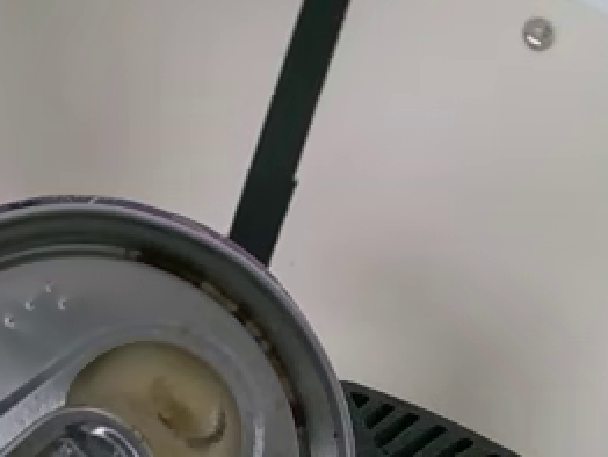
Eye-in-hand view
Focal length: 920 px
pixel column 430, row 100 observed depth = 39.2 centimetres
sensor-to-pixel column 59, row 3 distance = 35.4 centimetres
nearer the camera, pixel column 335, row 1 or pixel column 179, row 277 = pixel column 179, row 277
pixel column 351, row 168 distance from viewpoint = 37.7 centimetres
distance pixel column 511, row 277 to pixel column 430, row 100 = 7.9 centimetres
